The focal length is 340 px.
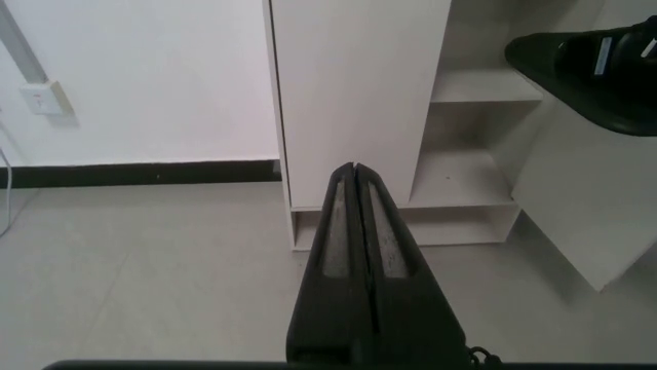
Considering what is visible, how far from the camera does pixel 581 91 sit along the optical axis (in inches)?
9.57

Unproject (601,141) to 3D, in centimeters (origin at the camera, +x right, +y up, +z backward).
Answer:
(32.6, 5.7, -39.2)

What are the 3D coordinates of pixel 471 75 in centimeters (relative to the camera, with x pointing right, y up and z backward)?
(23.5, 18.5, -54.0)

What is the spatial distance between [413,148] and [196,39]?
405mm

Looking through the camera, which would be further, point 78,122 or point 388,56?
point 78,122

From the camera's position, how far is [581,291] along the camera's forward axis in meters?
0.565

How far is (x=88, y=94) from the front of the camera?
606 mm

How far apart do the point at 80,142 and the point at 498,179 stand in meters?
0.803

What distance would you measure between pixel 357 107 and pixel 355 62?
58 millimetres

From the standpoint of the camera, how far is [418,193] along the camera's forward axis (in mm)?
565

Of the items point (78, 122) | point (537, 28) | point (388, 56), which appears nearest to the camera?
point (388, 56)

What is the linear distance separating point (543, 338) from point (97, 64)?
0.859 metres

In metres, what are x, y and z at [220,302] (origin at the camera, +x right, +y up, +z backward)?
(-0.173, -0.183, -0.538)

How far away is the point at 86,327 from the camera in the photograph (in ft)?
1.656

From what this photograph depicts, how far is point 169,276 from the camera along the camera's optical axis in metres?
0.570

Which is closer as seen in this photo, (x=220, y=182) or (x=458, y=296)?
(x=458, y=296)

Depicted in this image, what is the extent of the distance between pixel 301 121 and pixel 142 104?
14.68 inches

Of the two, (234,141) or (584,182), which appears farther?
(234,141)

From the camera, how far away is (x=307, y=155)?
47.2cm

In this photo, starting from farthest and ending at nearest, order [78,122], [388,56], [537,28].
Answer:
[78,122] → [537,28] → [388,56]

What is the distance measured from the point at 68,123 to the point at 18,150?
13.5cm

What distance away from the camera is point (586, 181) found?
1.369ft

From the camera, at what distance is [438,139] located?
0.668 m
